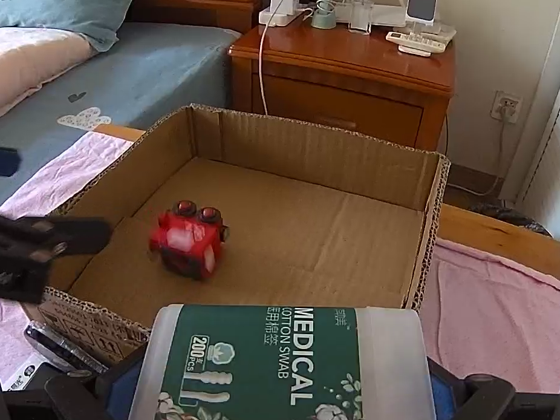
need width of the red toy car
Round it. Something like 2 in.
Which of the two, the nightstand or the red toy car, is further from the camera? The nightstand is further.
